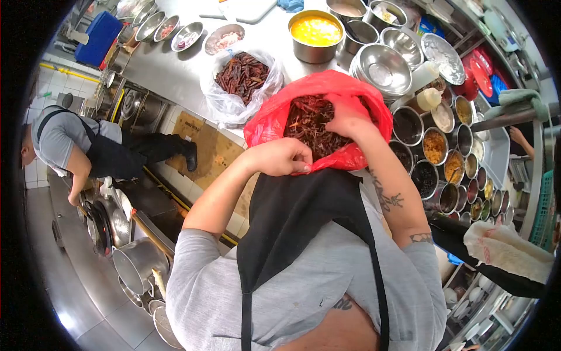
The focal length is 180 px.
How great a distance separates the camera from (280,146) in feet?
1.088

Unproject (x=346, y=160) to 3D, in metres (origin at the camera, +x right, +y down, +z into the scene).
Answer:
(0.117, -0.028, 0.386)

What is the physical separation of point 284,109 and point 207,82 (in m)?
0.281

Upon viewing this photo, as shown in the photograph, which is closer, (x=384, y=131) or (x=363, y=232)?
(x=363, y=232)

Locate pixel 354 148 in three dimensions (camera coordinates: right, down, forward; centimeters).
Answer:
(13.6, -5.4, 38.7)

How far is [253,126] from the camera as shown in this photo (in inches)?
14.69

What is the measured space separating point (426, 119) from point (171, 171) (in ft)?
6.182

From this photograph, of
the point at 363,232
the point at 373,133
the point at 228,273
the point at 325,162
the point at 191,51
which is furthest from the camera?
the point at 191,51

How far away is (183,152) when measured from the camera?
1.343 meters

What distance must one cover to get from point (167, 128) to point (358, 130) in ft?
5.763

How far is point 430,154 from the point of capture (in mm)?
452

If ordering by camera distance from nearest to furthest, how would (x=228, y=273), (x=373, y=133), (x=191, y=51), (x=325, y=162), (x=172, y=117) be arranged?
(x=228, y=273)
(x=373, y=133)
(x=325, y=162)
(x=191, y=51)
(x=172, y=117)

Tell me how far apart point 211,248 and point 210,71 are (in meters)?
0.508

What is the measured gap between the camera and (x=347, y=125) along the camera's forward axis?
0.341 m

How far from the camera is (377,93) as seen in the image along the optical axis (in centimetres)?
30.4

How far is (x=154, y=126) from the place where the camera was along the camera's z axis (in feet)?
4.206

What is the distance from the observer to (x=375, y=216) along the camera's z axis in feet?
1.010

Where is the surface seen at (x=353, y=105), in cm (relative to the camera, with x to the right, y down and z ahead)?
(12.9, -14.7, 35.4)

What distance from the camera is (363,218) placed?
28.0 centimetres

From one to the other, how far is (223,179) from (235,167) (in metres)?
0.033

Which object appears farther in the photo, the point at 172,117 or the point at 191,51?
the point at 172,117

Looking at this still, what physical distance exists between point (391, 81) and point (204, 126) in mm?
1426

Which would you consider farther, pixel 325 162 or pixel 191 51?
pixel 191 51
